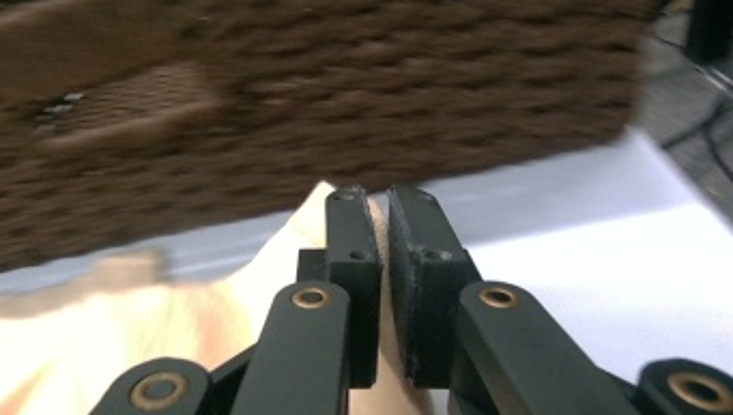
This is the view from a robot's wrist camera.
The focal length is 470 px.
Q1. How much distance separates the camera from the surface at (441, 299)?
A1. About 7.8 centimeters.

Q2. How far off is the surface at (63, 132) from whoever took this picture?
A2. About 18.1 centimeters from the camera.

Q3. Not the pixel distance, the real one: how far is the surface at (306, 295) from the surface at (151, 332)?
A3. approx 12.8 centimeters

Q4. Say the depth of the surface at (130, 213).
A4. Maybe 21.7 centimeters.

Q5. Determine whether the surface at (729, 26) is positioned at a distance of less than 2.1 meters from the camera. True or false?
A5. true

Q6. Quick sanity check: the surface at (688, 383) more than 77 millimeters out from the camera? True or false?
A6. false

